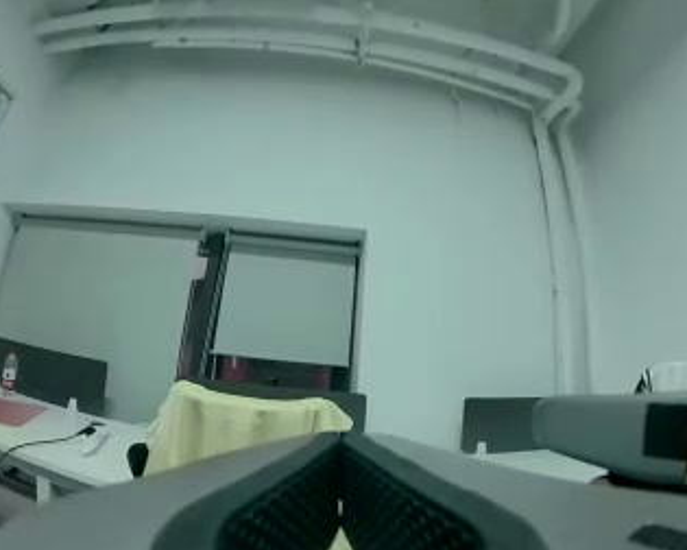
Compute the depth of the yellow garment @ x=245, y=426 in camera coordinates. Around 0.48m.
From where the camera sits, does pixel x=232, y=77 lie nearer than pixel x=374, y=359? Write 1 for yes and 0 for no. 0
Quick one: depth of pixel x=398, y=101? Pixel x=398, y=101 sits about 1.84m away.
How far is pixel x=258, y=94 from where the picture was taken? About 1.75m.
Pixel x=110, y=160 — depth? The camera is 1.54m from pixel x=110, y=160.
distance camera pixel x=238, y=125 That's 1.68m.
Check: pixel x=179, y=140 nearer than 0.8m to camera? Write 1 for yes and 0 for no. 0
